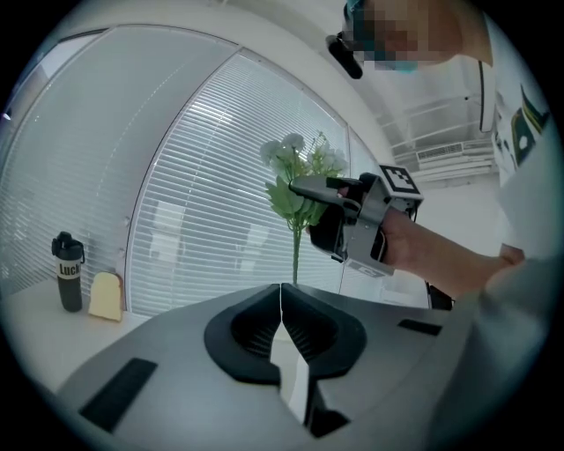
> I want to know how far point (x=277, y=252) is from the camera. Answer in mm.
575 millimeters.
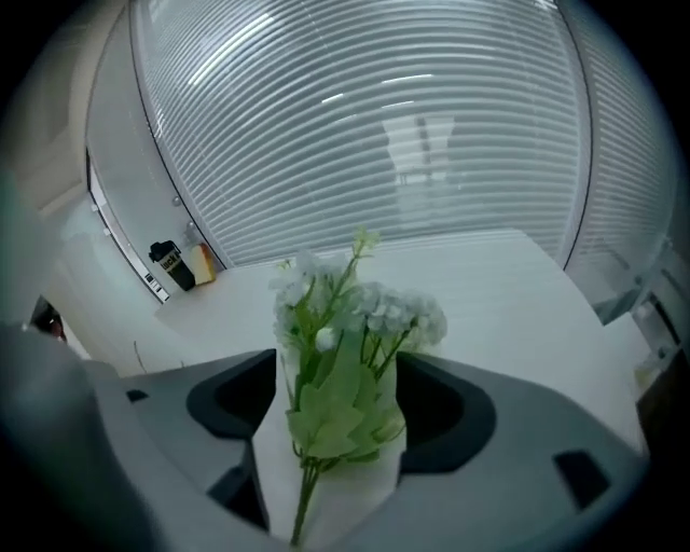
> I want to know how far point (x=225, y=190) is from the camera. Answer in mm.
350 millimeters.
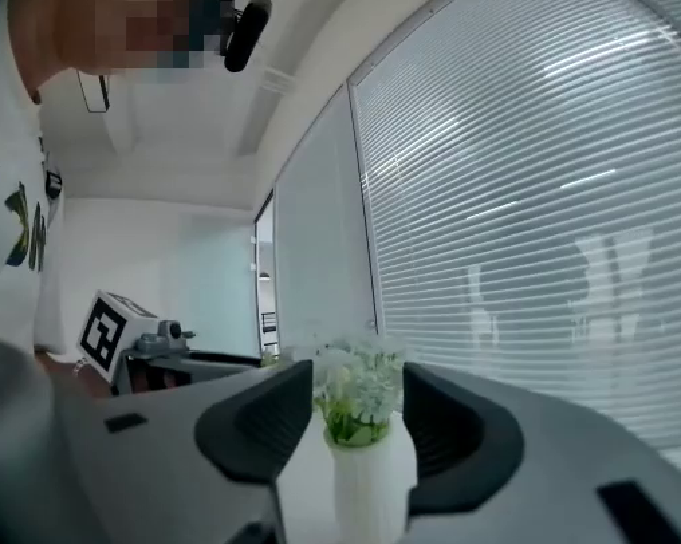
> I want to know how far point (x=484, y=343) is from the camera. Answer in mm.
388 millimeters.
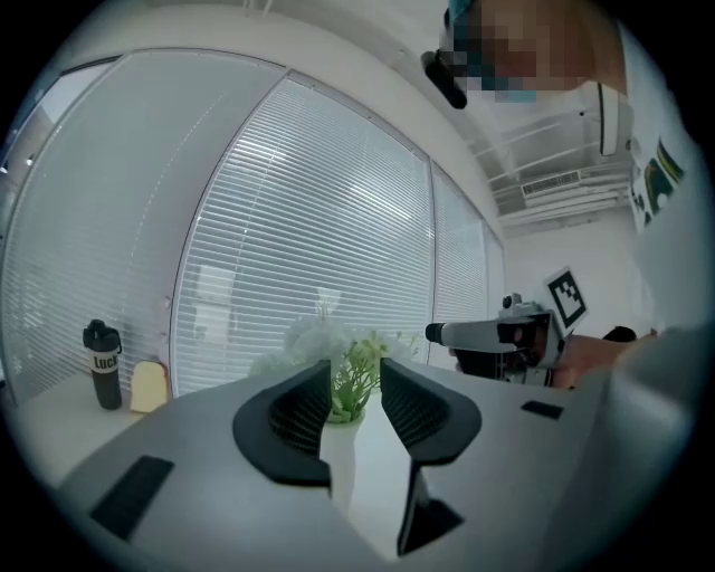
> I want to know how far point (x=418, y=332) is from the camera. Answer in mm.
839 millimeters.
